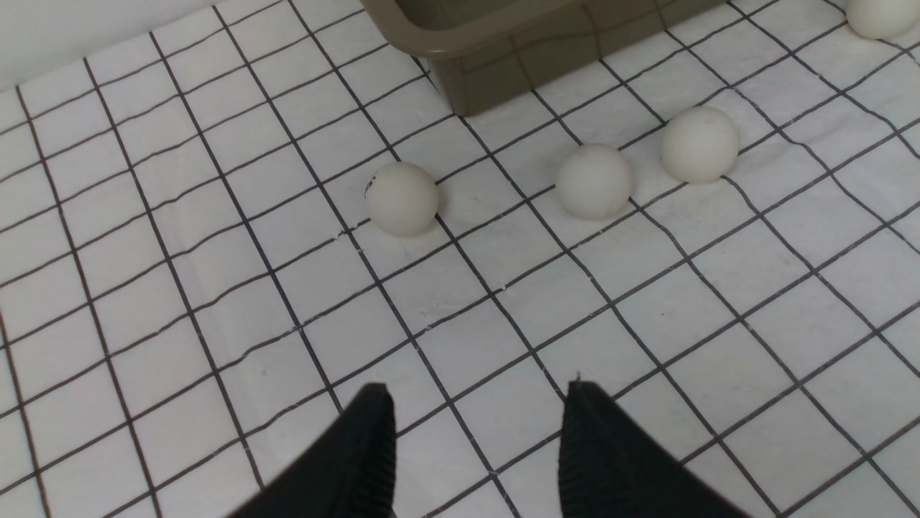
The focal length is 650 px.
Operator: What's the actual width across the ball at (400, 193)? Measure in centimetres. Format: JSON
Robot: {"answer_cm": 3.9}
